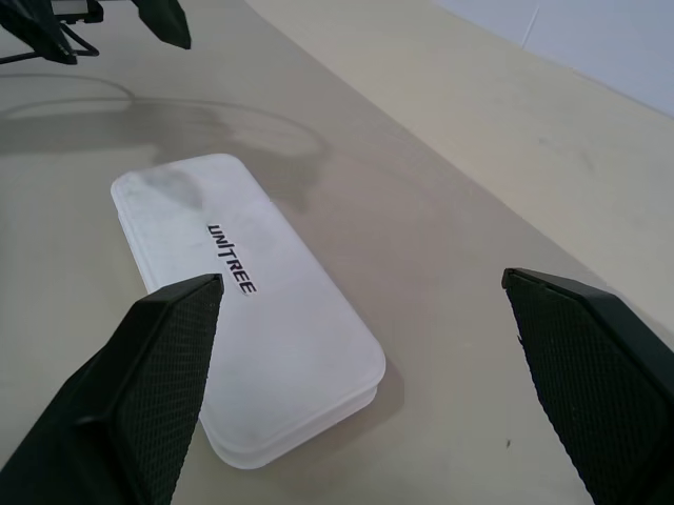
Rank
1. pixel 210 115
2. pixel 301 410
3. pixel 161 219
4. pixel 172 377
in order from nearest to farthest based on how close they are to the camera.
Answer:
1. pixel 172 377
2. pixel 301 410
3. pixel 161 219
4. pixel 210 115

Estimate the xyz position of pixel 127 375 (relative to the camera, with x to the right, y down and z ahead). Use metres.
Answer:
(-0.029, 0.018, 0.060)

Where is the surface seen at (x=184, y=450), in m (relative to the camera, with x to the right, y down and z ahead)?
(-0.027, 0.037, 0.076)

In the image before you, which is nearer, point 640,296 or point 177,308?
point 177,308

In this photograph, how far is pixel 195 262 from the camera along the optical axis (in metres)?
0.219

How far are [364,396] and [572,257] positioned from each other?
0.214m

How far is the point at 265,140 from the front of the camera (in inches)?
14.41

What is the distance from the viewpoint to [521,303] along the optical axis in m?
0.094

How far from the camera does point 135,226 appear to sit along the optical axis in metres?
0.233

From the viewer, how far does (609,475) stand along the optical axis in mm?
65

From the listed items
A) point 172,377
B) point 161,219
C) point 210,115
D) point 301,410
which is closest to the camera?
point 172,377

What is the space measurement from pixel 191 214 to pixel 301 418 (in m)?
0.135

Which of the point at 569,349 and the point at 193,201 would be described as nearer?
the point at 569,349

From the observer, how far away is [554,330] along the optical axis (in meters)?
0.080

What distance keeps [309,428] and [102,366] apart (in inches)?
5.21

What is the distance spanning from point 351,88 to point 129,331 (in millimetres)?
456

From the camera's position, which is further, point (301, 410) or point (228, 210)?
point (228, 210)

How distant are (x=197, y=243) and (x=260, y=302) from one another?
5.3 cm

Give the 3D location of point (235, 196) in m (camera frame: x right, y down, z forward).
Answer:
(-0.060, -0.034, 0.260)

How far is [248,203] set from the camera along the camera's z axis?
256mm

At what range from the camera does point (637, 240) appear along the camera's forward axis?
33.7cm

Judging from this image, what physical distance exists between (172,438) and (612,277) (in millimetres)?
327

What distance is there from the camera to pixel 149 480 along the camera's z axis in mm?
63
